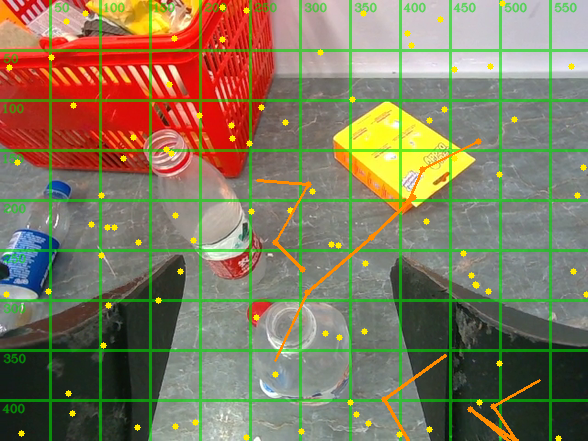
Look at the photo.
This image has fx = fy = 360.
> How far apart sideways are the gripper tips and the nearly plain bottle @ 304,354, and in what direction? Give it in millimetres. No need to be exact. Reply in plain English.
The left-right offset of the nearly plain bottle @ 304,354 with respect to the end effector is 10 mm to the right.
